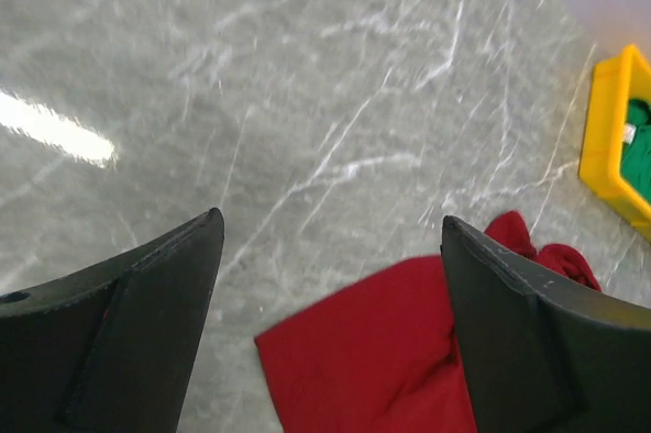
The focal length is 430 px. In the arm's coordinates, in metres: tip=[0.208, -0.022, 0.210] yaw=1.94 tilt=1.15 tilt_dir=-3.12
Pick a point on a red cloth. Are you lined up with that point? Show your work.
Red cloth: pixel (507, 229)
Going straight down, the gripper lands at: (172, 227)
Offset right in the image ≈ 0.389 m
Offset up in the image ≈ 0.007 m
Image right, in the arm's axes = (cos(yaw), sin(yaw)) = (cos(1.94), sin(1.94)) = (-0.361, 0.933)
Image up, in the arm's axes = (-sin(yaw), cos(yaw)) = (-0.933, -0.361)
Move = offset right × image right + offset up × image up = 0.389 × (-0.361, 0.933) + 0.007 × (-0.933, -0.361) = (-0.147, 0.360) m
New position = tip + move = (0.208, -0.022) + (-0.147, 0.360) = (0.061, 0.338) m
Distance to move = √((-0.147)² + 0.360²) = 0.389 m
Lined up (within 0.02 m)? 0.389 ≥ 0.02, so no
